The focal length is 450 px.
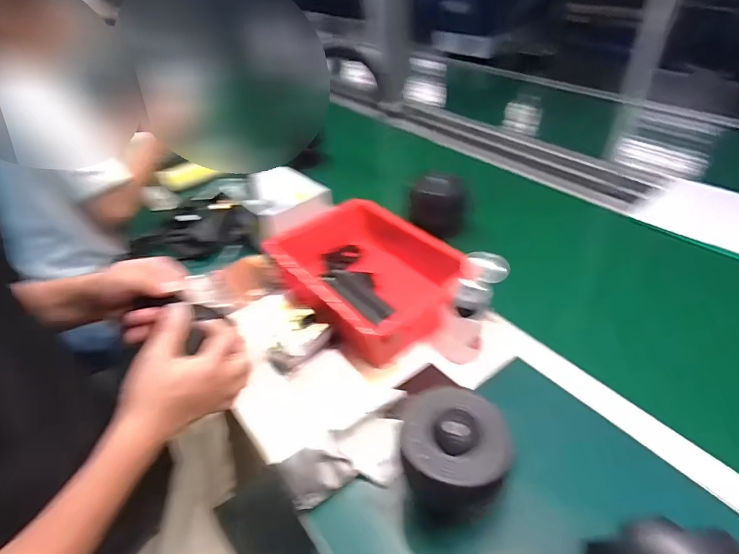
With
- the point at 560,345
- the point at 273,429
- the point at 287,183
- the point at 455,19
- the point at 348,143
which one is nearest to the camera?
the point at 273,429

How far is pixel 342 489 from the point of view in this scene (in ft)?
1.64

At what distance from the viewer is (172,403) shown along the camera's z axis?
402 mm

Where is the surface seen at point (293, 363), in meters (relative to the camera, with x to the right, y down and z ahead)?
(-0.108, 0.123, 0.639)

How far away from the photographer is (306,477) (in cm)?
50.4

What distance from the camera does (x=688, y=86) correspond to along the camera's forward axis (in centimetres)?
145.3

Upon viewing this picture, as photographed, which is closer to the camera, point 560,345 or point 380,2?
point 560,345

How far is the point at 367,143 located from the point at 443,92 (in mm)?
587

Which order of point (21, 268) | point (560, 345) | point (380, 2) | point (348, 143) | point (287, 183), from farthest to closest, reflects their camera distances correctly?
1. point (348, 143)
2. point (380, 2)
3. point (560, 345)
4. point (21, 268)
5. point (287, 183)

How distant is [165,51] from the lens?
164.1 centimetres

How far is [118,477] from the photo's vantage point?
37.1cm

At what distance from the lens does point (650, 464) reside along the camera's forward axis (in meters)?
0.49

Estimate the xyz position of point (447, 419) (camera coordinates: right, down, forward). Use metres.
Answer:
(0.076, 0.139, 0.439)

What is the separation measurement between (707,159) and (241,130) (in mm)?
1675

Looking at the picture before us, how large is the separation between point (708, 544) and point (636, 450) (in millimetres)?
180

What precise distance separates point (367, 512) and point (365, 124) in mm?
1229

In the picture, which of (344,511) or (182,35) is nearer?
(344,511)

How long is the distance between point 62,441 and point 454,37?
182.2 centimetres

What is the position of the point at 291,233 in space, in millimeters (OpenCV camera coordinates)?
(-141, -80, 816)

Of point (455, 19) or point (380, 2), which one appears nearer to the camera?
point (380, 2)

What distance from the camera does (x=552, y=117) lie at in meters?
1.73

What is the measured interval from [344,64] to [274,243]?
86.9 centimetres

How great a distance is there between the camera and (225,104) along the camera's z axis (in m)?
1.87
